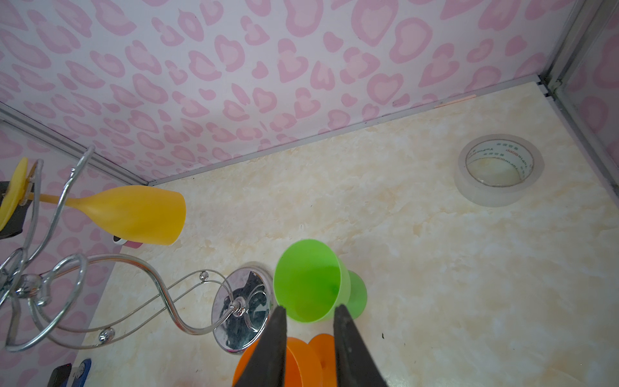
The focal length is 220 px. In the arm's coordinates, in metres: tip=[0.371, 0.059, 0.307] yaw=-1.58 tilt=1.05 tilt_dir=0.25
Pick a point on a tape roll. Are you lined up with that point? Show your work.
Tape roll: pixel (499, 160)
Where the gripper would land if it went straight down: (386, 326)
Error right in the image ~ 0.226 m
Error up in the image ~ 0.222 m
Image right, in the arm's axes = (cos(yaw), sin(yaw)) = (cos(-1.58), sin(-1.58)) = (-0.009, -1.000)
Image up, in the arm's axes = (-sin(yaw), cos(yaw)) = (1.000, -0.009)
Move = error right * image right + error up * image up = 0.226 * (-0.009, -1.000) + 0.222 * (1.000, -0.009) = (0.220, -0.228) m
Goal = tip + move = (0.371, 0.059) + (0.220, -0.228) = (0.591, -0.169) m
Length of the move = sqrt(0.220**2 + (-0.228)**2) = 0.317 m
Lined up (within 0.02 m)? 0.317 >= 0.02, so no
